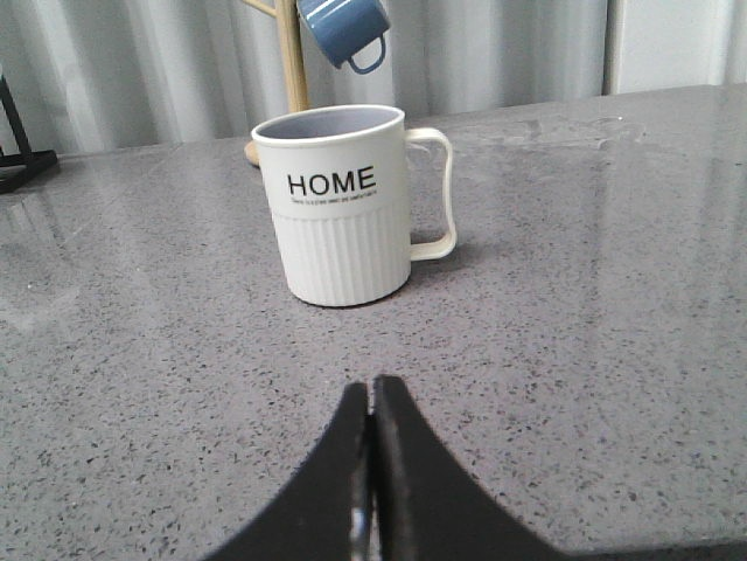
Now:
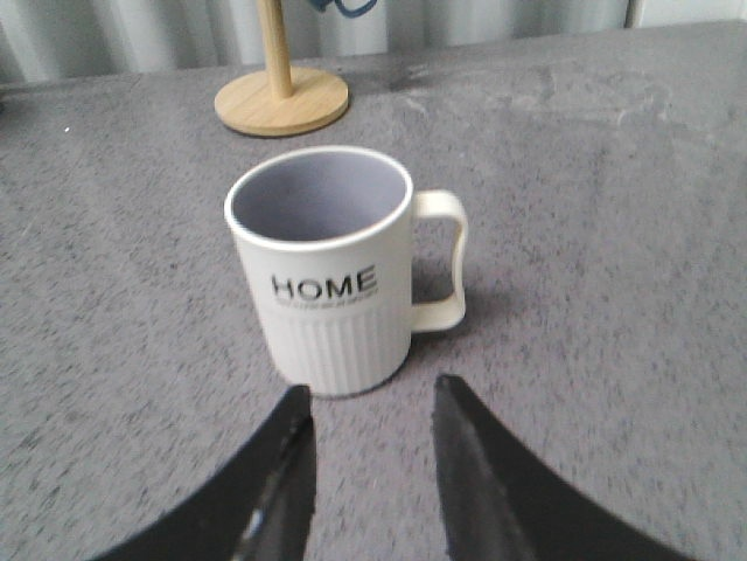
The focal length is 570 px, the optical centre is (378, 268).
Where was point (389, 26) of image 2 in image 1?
[397, 98]
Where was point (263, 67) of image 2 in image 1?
hidden
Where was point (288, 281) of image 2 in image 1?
[301, 177]
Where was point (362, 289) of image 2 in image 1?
[363, 187]
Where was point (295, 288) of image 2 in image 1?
[307, 183]
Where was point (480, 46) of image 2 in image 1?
[477, 112]
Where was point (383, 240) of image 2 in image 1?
[380, 138]
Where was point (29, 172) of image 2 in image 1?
[82, 200]
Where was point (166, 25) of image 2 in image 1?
[206, 103]
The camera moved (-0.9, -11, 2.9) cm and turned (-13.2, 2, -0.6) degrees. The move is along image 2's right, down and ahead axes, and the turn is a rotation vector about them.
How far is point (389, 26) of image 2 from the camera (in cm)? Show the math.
Same point in image 1: (397, 98)
Lens distortion: small
Corrected for the turn = (397, 98) rotated by (13.2, -2, 0.6) degrees = (381, -58)
Shift in y = -58 - 26 = -84 px
Pixels from centre = -58 - 268 = -326 px
Depth = (focal length · move down - pixels from centre · move ahead) / shift = (570 · (-11) - (-326) · 2.9) / (-84) = (-6270 - (-945.4)) / (-84) = -5324.6 / (-84) = 63.4 cm
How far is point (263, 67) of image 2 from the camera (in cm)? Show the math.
Same point in image 1: hidden, so can't triangulate
Estimated depth ≈ 62.6 cm
